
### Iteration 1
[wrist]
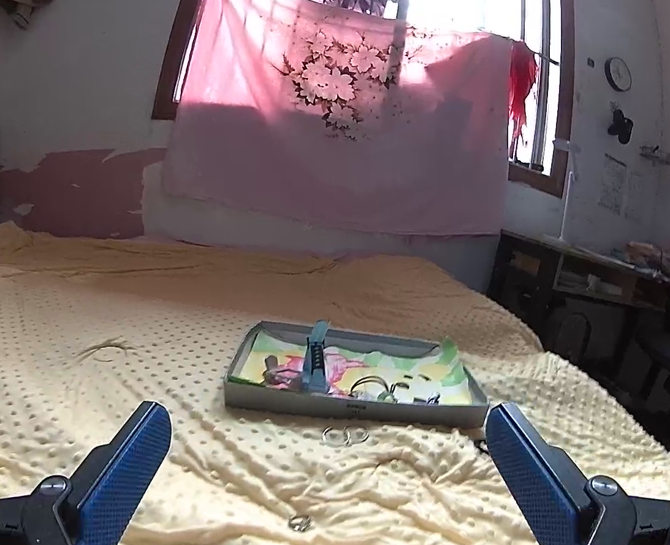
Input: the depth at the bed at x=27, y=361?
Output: 0.40 m
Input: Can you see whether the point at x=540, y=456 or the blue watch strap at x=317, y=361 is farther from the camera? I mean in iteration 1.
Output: The blue watch strap at x=317, y=361

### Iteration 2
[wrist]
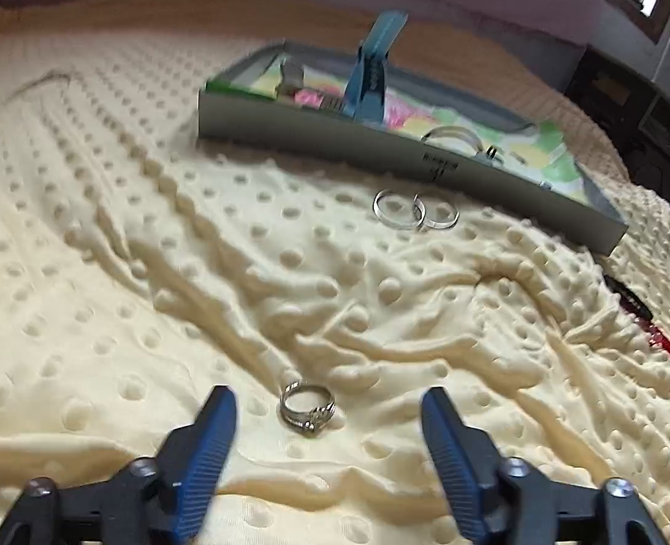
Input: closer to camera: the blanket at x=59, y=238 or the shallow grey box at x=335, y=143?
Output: The blanket
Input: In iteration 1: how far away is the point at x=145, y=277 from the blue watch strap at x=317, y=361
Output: 0.75 m
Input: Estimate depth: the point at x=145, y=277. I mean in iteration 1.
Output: 1.01 m
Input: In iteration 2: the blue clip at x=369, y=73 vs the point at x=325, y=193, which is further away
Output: The blue clip at x=369, y=73
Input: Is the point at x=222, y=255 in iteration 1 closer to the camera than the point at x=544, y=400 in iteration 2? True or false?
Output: False
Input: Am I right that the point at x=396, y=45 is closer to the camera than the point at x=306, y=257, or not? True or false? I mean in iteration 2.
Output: False
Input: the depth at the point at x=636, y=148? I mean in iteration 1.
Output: 1.50 m
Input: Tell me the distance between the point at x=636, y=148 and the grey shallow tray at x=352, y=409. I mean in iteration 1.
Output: 2.14 m
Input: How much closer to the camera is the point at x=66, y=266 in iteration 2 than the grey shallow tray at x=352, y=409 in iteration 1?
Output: 0.29 m
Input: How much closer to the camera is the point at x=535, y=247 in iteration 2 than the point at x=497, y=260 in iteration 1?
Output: 1.27 m
